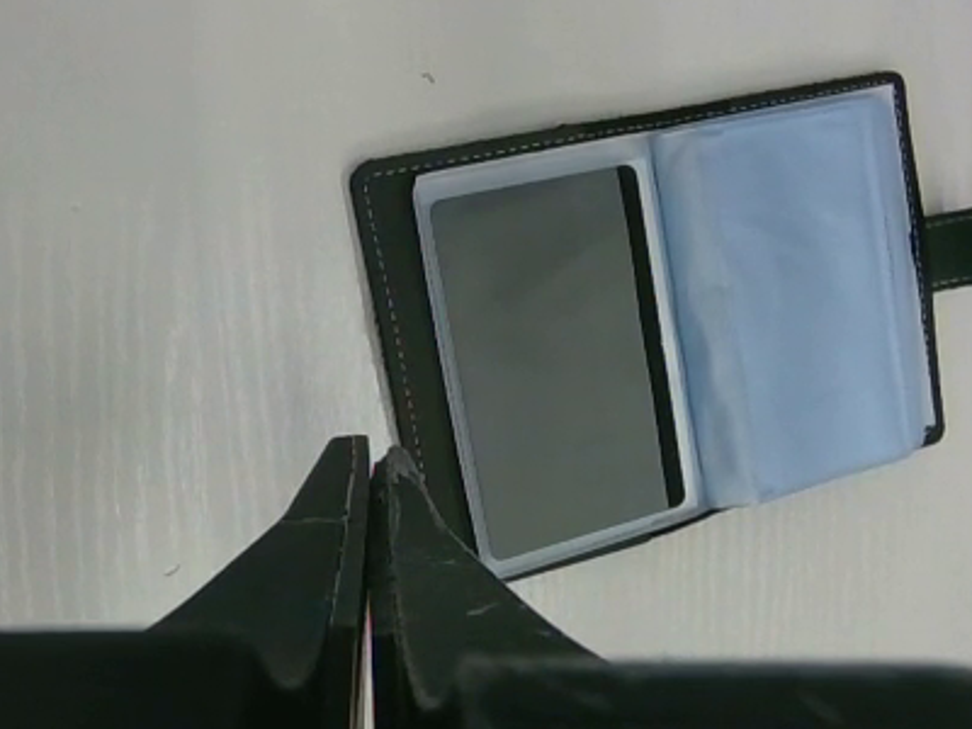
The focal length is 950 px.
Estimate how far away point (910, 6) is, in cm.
25.4
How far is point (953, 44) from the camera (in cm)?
25.9
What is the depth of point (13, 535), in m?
0.197
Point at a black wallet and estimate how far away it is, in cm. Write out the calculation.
Location: (657, 321)
Edges: (700, 106), (775, 497)
Size in the image = √((775 - 700)² + (497 - 106)²) = 398 px
Actual size ≈ 9.9 cm
Distance = focal length × actual size / size in the image = 950 × 9.9 / 398 = 23.6 cm
